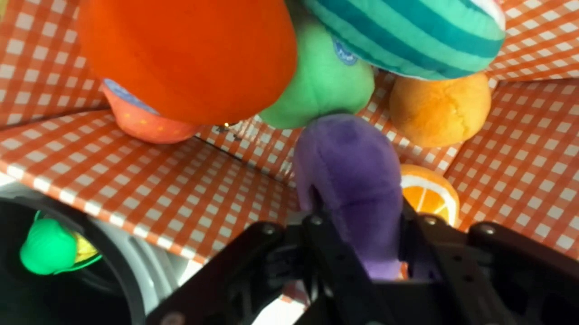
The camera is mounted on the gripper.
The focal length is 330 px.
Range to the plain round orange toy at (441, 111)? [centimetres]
19

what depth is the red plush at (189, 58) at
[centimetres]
10

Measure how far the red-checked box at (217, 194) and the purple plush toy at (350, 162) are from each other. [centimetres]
8

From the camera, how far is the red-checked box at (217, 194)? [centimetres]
18

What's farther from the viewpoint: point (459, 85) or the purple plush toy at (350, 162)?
point (459, 85)

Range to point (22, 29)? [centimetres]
13

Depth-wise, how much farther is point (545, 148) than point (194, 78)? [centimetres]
8

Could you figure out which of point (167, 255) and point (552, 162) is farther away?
point (552, 162)

